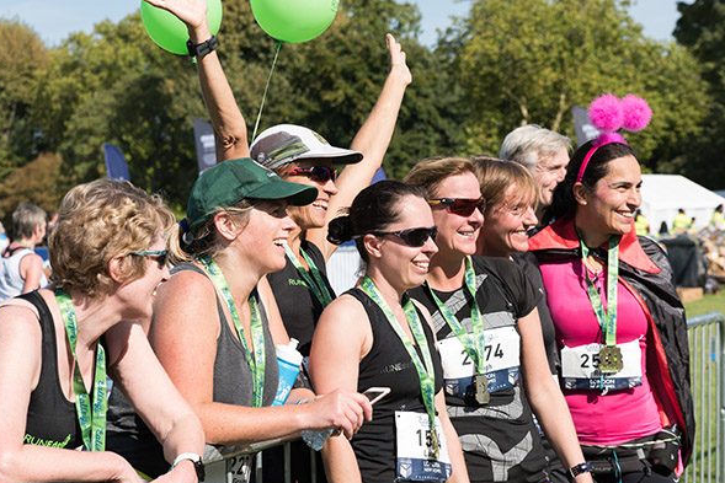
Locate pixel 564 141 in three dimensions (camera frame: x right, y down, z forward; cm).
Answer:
(100, -50, 460)

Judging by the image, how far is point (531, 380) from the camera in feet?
11.4

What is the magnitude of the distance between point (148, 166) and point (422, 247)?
145ft

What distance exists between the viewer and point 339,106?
39.5 m

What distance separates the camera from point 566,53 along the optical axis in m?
43.4

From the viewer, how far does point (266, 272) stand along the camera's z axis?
2.80 meters

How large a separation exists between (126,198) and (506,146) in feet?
8.42

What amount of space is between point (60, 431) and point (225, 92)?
1.41 meters

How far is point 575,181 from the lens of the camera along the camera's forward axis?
405 centimetres

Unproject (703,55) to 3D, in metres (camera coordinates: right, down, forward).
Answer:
(18.79, -10.24, 50.89)

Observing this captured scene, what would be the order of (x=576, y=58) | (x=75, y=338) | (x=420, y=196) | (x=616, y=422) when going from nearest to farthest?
(x=75, y=338) → (x=420, y=196) → (x=616, y=422) → (x=576, y=58)

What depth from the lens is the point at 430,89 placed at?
139ft

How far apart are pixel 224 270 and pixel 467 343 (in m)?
0.92

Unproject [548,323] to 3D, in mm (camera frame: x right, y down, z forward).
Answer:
(739, 328, 3686)

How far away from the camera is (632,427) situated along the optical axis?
3836mm

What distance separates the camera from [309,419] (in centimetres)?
253

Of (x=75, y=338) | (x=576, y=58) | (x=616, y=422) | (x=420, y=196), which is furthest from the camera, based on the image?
(x=576, y=58)

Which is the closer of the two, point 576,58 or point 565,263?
point 565,263

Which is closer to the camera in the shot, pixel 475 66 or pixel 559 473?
pixel 559 473

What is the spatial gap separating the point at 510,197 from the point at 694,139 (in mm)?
49675

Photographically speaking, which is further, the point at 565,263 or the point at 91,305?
the point at 565,263

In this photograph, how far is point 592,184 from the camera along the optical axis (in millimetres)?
3952

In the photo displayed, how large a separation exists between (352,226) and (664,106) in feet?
151
